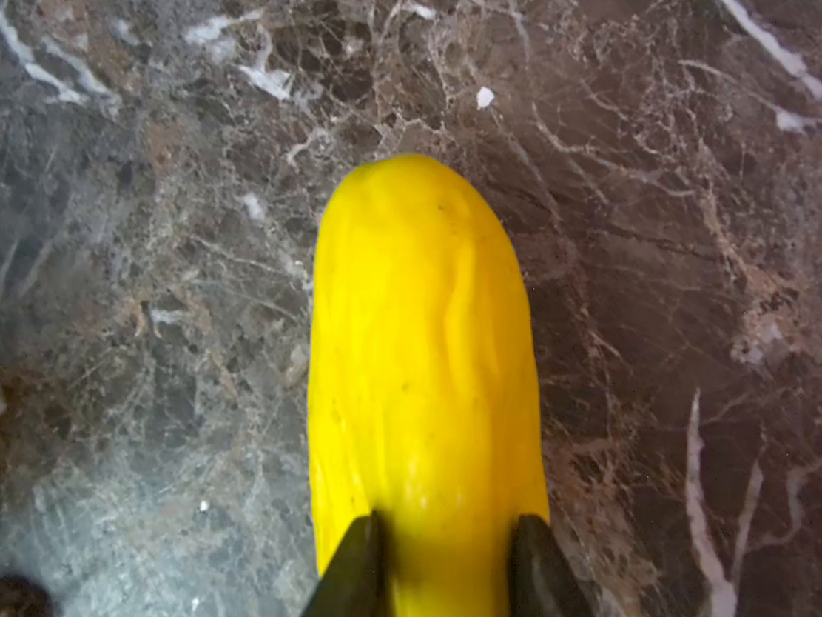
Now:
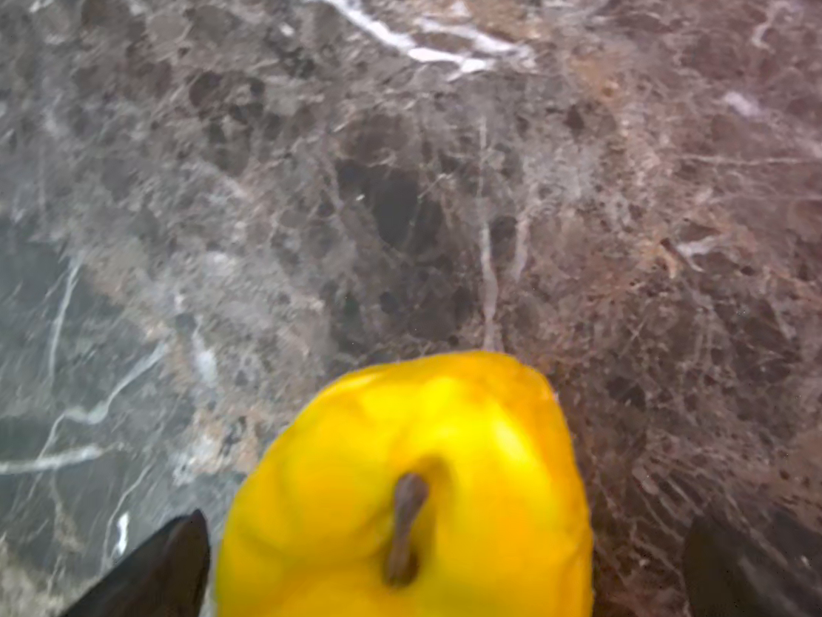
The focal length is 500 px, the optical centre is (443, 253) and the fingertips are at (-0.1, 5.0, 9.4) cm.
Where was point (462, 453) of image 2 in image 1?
out of view
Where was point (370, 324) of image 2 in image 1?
out of view
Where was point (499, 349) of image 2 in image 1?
out of view
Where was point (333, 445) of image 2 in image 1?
out of view
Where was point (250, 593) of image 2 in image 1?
out of view
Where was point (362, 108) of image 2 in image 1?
out of view
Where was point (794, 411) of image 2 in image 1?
[172, 476]
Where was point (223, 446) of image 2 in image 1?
out of view
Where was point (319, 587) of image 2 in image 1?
out of view
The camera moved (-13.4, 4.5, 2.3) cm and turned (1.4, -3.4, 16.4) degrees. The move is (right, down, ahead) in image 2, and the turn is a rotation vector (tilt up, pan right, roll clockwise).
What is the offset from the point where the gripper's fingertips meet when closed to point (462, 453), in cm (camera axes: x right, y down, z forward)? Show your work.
Same point in image 1: out of view, so can't triangulate
Depth by eye ≈ 7.2 cm
Right of the camera ≈ 0.3 cm
Down from the camera ≈ 2.7 cm
From the fingertips = (right, down, depth) − fingertips = (0.3, 2.7, 7.2) − (-0.1, 5.0, 9.4) = (0.4, -2.3, -2.2) cm
Between the fingers? no
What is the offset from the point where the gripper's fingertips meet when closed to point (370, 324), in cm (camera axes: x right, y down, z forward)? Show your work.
Same point in image 1: out of view, so can't triangulate
Depth by eye ≈ 14.4 cm
Right of the camera = (x − centre x) × depth / focal length = (370 − 443) × 14.4 / 500 = -2.1 cm
Down from the camera = (y − centre y) × depth / focal length = (324 − 253) × 14.4 / 500 = 2.0 cm
From the fingertips = (right, down, depth) − fingertips = (-2.1, 2.0, 14.4) − (-0.1, 5.0, 9.4) = (-2.0, -3.0, 5.0) cm
Between the fingers? no
